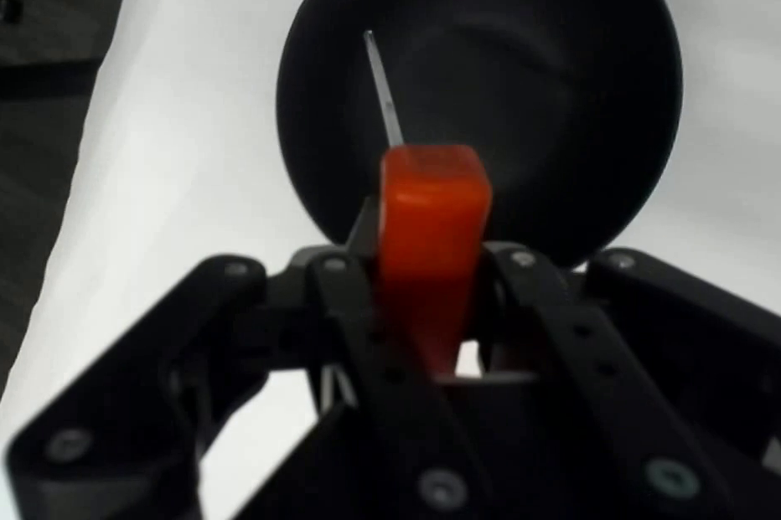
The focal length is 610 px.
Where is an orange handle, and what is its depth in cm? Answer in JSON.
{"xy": [435, 205], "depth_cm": 12.2}
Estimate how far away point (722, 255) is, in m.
0.30
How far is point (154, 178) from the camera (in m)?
0.42
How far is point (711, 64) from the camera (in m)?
0.30
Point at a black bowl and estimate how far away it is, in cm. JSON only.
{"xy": [573, 85], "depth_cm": 31.2}
